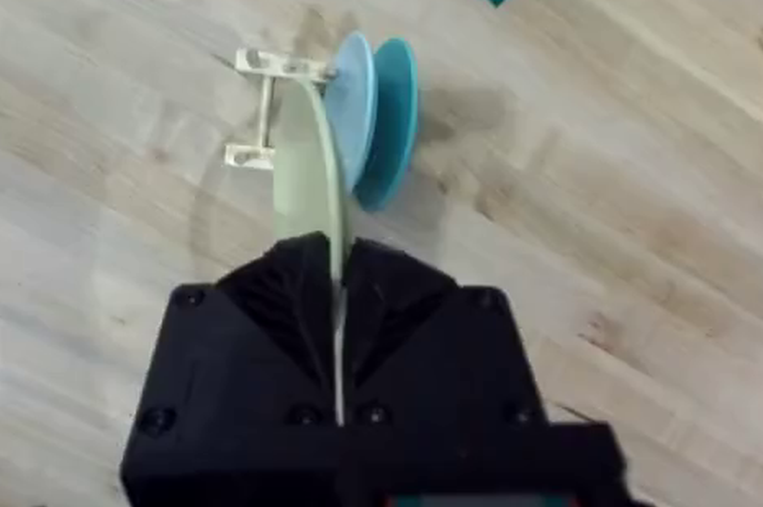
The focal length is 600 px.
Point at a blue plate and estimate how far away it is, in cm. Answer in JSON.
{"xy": [397, 62], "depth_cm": 37.1}
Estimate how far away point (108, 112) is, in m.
0.437
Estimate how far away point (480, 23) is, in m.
0.456
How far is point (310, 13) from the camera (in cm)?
44.2
